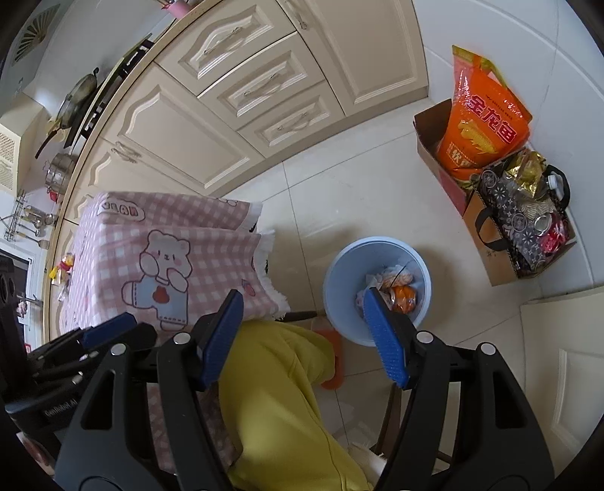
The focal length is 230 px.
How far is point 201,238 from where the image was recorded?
0.310 meters

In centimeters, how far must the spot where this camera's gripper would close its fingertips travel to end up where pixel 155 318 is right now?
19.1

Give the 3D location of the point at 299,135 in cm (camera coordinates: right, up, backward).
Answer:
(-1.7, 41.3, -93.7)

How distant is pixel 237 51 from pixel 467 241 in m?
0.946

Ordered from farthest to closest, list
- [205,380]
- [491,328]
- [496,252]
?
[491,328]
[496,252]
[205,380]

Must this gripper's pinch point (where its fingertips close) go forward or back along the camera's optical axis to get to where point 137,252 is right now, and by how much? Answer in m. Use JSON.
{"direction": "forward", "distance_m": 0.097}

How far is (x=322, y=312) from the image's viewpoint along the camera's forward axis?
2.527ft

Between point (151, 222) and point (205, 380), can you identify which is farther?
point (151, 222)

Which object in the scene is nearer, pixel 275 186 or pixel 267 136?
pixel 267 136

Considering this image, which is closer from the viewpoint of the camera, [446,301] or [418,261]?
[418,261]

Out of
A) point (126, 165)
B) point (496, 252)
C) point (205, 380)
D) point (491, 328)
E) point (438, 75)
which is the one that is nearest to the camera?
point (205, 380)

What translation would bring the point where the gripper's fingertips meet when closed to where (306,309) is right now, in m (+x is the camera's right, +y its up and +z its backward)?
(0.009, -0.239, -0.680)

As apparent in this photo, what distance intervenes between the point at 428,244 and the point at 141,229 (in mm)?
757

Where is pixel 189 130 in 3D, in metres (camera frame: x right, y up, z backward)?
(-0.442, 0.393, -0.765)

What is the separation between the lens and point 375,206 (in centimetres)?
81.1

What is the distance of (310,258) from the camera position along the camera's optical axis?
0.865 meters

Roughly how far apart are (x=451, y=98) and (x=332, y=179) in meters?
0.601

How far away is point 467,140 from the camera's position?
491mm

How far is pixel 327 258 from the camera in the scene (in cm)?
83.6

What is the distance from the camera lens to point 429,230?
698 mm

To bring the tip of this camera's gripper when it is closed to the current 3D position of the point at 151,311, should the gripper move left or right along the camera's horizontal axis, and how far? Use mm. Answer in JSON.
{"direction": "left", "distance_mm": 169}

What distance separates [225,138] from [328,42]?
0.542m

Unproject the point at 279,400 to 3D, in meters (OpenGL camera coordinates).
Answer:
(-0.036, -0.245, -0.274)

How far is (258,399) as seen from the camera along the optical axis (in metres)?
0.268

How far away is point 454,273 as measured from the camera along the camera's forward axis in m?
0.621

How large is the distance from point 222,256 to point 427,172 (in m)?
0.752

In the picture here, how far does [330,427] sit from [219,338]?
2.792 feet
